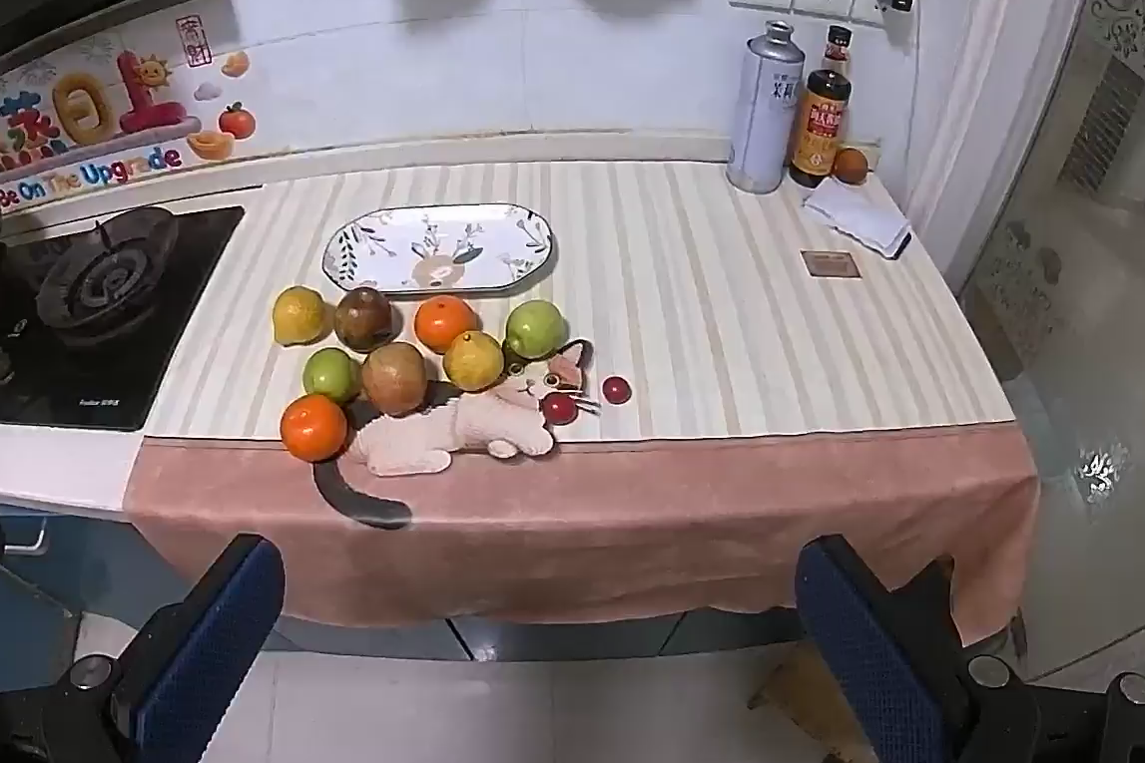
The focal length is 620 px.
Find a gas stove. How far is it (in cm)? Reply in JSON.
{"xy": [63, 335], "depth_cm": 68.6}
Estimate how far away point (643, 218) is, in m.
0.784
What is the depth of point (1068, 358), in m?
0.605
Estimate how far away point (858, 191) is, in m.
0.809
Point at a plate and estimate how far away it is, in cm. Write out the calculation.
Location: (490, 244)
Edges: (324, 254), (553, 245)
Size in the image = √((553 - 324)² + (254 - 245)²) = 229 px
Physical size ≈ 28.3 cm
Distance = focal length × physical size / size in the image = 620 × 28.3 / 229 = 76.6 cm
